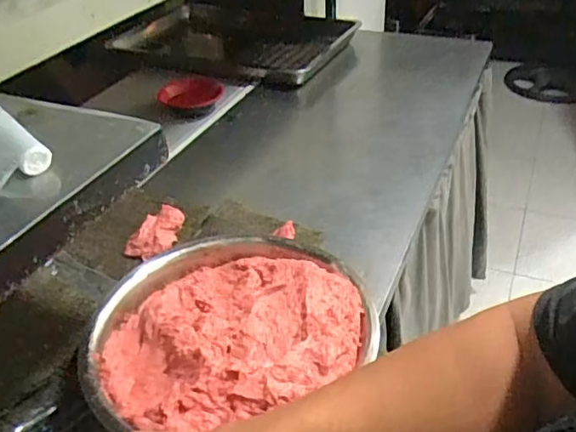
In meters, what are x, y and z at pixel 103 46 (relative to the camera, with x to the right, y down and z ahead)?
(-0.448, -0.412, 1.408)

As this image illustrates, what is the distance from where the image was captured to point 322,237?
877 millimetres

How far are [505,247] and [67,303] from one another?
5.375 feet

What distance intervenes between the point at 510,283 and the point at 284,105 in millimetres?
1085

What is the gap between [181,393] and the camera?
0.504 m

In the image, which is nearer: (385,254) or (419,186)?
(385,254)

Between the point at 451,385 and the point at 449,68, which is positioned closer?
the point at 451,385

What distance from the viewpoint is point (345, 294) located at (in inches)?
23.83

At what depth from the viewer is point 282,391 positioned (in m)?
0.497

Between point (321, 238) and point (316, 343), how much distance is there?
0.355 meters

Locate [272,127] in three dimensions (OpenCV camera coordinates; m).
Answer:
(-0.033, -0.188, 1.230)

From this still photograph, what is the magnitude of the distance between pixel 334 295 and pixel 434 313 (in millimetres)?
780

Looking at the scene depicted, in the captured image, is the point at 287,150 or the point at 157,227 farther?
the point at 287,150

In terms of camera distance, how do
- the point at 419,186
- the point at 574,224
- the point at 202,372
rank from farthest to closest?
the point at 574,224, the point at 419,186, the point at 202,372

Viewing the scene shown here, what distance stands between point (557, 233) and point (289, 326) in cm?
172.7

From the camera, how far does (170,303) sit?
0.644m

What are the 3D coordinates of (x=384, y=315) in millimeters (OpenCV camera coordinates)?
(135, 141, 807)

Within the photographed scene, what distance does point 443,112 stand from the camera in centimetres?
127.9

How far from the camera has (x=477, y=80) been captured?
1.389 meters

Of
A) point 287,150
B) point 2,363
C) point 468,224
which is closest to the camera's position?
point 2,363

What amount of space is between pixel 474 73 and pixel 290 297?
999mm

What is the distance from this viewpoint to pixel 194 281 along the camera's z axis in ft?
2.219

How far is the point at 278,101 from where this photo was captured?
130.9 cm
